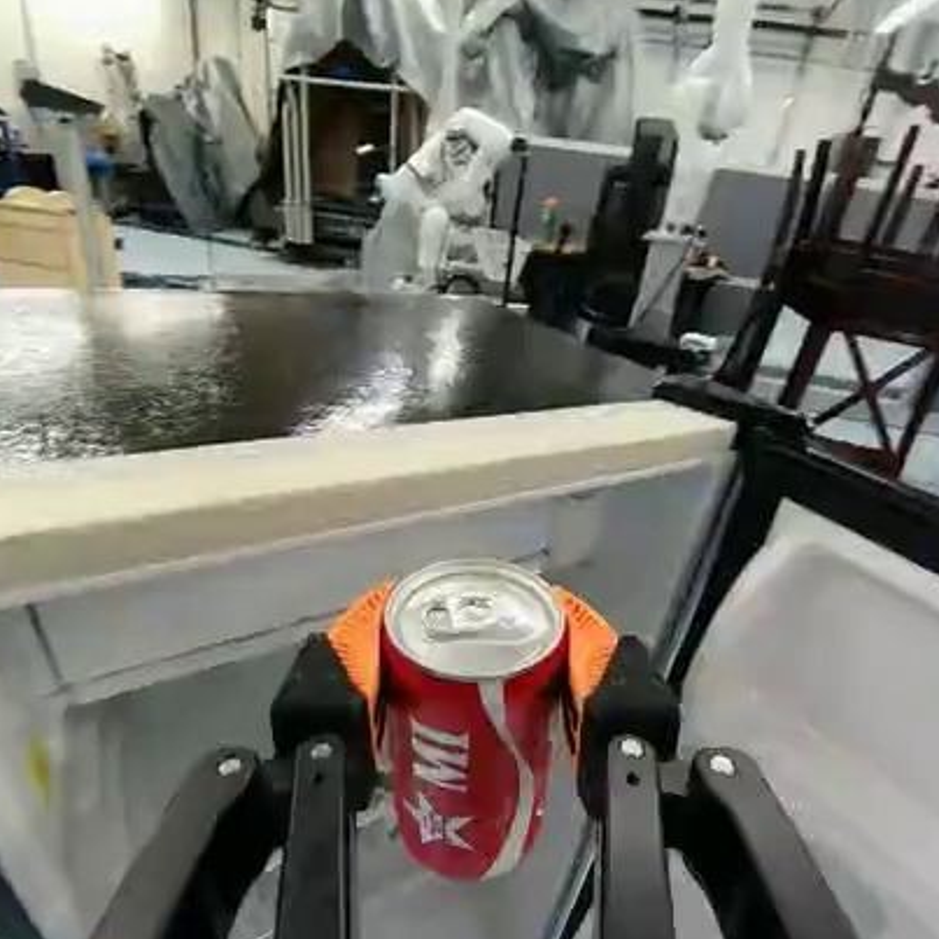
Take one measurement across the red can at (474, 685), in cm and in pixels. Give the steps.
Real size ≈ 10.7 cm
Edges: (474, 560), (474, 877)
Size in pixels = 877 - 560 = 317 px
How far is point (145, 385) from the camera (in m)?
0.320
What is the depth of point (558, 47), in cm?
324.5
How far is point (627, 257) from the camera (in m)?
2.415
